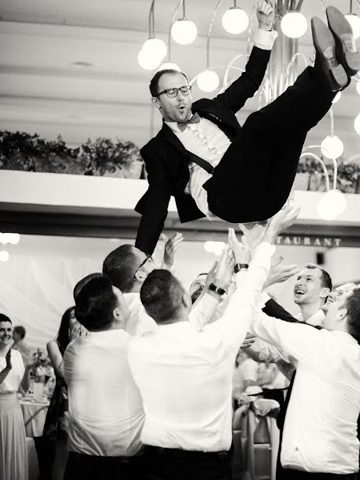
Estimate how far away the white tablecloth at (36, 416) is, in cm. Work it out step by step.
Endpoints: (34, 399), (34, 438)
Actual size ≈ 37.5 cm
Size in the image = 438 - 399 = 39 px
Focal length ≈ 750 px
Distance from the camera = focal length × actual size / size in the image = 750 × 37.5 / 39 = 721.2 cm
